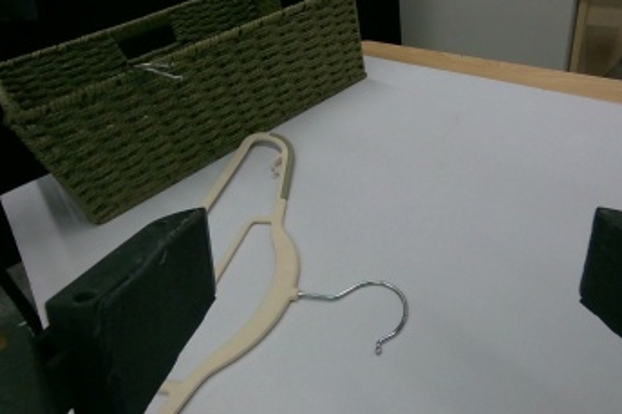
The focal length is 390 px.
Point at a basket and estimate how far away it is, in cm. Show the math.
Location: (187, 62)
Opposite edges: (30, 149), (360, 41)
Apparent span = √((360 - 30)² + (149 - 41)²) = 347 px
True span ≈ 36.9 cm
Depth = focal length × true span / apparent span = 390 × 36.9 / 347 = 41.5 cm
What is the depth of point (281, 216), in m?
0.341
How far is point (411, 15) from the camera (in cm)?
167.9
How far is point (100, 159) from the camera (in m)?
0.361
